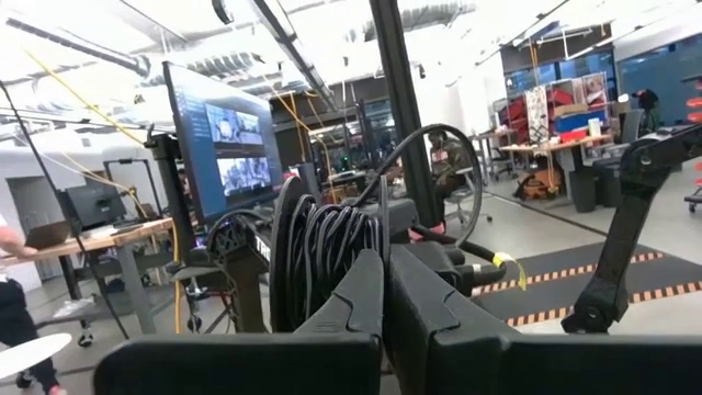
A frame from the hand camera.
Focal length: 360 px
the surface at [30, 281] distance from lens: 161.7 inches.
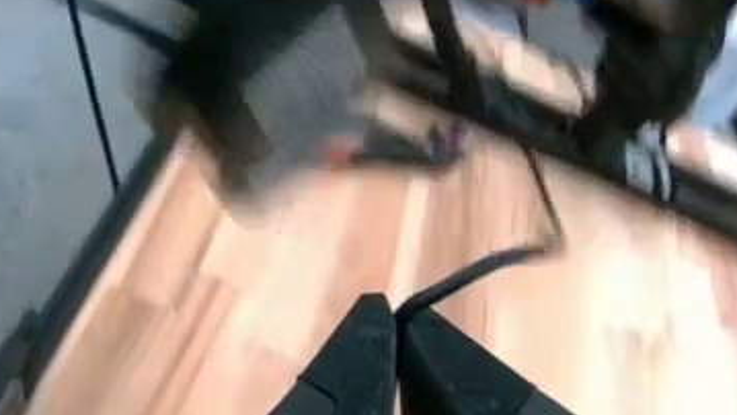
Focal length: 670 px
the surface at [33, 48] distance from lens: 58.9 inches.
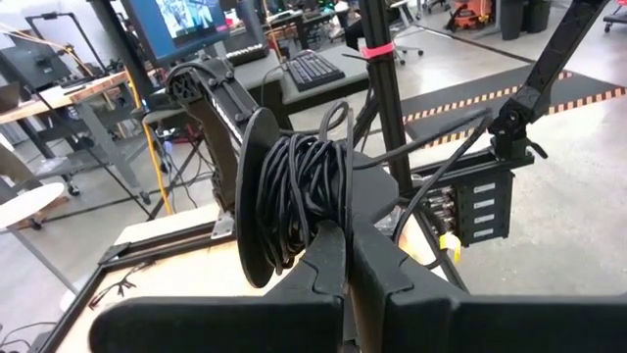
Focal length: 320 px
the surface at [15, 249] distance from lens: 110.2 inches.
